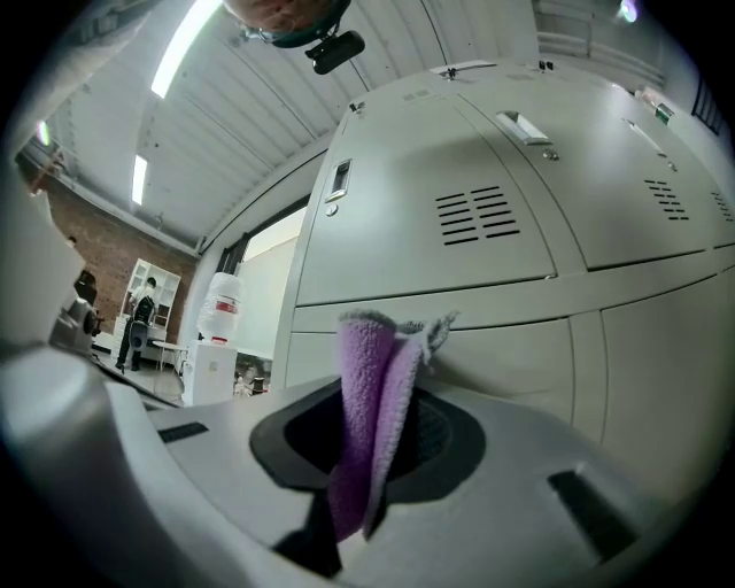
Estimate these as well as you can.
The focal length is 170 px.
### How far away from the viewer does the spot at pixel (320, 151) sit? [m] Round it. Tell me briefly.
Looks like 1.47 m.

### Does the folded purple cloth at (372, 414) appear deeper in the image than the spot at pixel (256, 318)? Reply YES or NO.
NO

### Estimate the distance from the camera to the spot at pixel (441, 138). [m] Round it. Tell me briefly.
0.19 m or so.

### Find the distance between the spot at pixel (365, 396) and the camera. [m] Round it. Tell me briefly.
Around 0.07 m.

